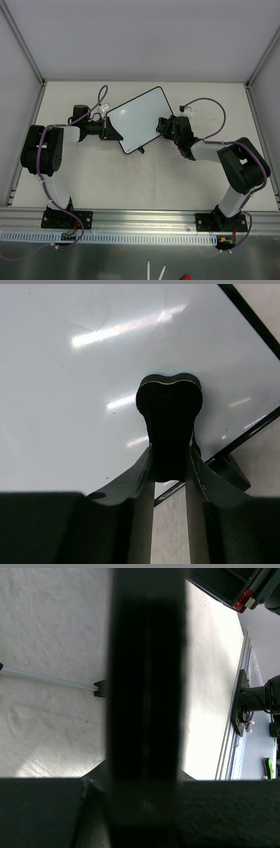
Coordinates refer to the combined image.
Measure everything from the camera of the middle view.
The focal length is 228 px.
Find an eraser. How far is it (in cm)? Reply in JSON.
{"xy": [169, 418], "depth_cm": 13.4}
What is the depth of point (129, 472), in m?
0.101
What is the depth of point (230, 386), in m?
0.156
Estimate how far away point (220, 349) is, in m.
0.148
